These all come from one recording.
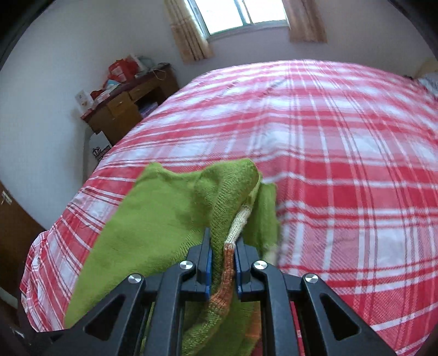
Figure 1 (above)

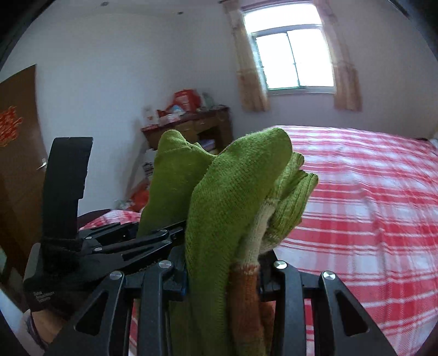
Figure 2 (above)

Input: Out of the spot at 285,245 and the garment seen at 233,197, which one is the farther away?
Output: The spot at 285,245
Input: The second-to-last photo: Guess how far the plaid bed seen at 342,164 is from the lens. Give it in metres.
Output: 0.184 m
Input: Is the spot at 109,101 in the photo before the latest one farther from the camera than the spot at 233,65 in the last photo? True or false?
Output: False
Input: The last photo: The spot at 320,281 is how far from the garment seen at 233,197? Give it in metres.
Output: 0.061 m
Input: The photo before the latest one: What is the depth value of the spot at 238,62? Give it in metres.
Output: 1.579 m
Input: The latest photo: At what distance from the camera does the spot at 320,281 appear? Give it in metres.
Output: 0.061 m
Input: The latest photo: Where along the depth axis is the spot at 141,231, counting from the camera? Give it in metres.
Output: 0.154 m
